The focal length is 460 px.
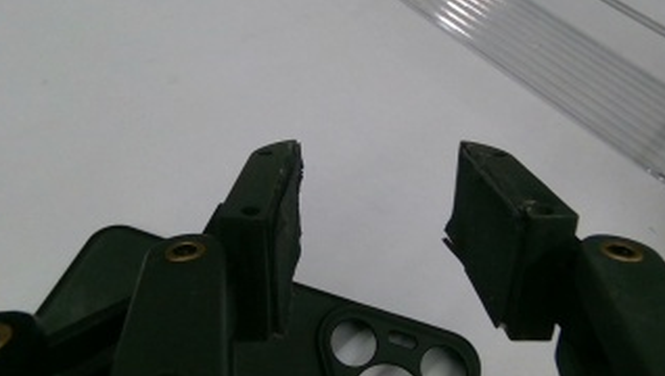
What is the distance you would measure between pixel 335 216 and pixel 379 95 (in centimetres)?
9.1

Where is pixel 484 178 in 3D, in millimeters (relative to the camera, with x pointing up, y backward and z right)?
(2, -89, 30)

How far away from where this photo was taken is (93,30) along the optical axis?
27.1 centimetres

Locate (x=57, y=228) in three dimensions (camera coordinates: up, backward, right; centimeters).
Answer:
(-1.7, -19.8, -11.8)

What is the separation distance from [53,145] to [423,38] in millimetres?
231

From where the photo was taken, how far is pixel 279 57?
10.97 inches

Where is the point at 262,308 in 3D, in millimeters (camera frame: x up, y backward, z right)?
(-22, -83, -13)

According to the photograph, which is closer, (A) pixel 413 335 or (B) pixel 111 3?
(A) pixel 413 335

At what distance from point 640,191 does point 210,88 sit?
0.25 metres

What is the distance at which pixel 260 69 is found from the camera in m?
0.27

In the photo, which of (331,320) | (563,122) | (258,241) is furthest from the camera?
(563,122)

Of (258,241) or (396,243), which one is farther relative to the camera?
(396,243)

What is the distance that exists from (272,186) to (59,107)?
0.20m

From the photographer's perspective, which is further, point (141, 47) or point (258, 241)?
point (141, 47)

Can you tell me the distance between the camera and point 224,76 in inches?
10.37

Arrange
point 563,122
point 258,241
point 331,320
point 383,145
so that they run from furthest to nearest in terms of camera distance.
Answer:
point 563,122 > point 383,145 > point 331,320 > point 258,241

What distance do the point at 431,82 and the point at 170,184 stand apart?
16.8 cm

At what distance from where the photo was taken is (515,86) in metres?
0.29

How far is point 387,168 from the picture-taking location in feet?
0.79

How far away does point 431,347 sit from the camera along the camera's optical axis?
0.582 feet

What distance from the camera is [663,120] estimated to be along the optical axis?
11.49 inches

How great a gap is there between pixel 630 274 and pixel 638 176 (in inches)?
9.44

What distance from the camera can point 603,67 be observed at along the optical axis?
31.5 centimetres
